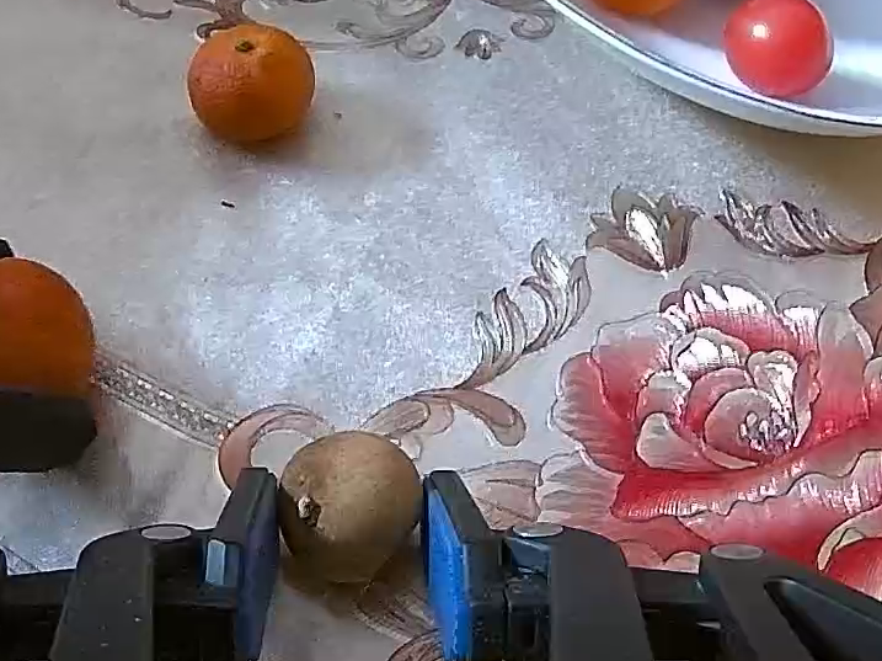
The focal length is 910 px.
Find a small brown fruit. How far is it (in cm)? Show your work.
Position in the image: (351, 489)
Edge pixels: (298, 559), (394, 443)
Span in the image = √((394 − 298)² + (559 − 443)²) = 151 px
Physical span ≈ 2.3 cm
Distance = focal length × physical span ÷ span in the image = 910 × 2.3 ÷ 151 = 13.9 cm
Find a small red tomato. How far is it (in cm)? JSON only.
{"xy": [774, 38], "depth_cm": 20.7}
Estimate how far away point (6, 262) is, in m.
0.177
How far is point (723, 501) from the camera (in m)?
0.171
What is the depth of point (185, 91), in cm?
24.3
